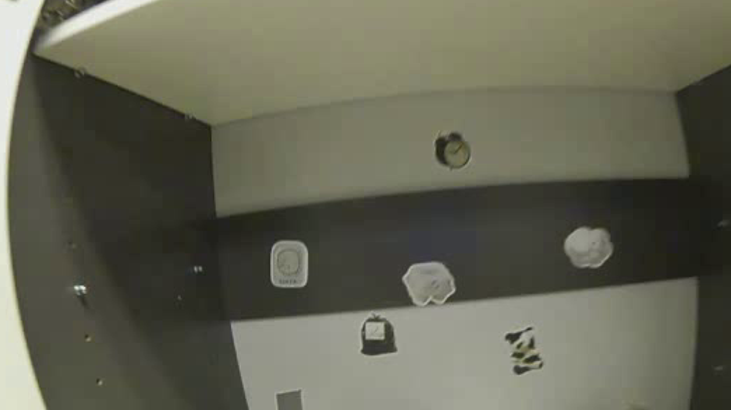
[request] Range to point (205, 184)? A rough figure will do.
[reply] 42 centimeters
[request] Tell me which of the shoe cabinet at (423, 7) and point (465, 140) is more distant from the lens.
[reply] point (465, 140)
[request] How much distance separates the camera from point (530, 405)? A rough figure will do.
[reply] 39 centimeters
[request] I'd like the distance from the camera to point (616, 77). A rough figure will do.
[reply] 37 centimeters
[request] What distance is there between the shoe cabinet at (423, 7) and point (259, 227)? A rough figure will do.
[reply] 28 centimeters
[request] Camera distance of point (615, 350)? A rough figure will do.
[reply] 38 centimeters
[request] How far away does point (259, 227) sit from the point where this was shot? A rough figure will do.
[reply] 43 centimeters
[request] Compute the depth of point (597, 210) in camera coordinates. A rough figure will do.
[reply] 40 centimeters
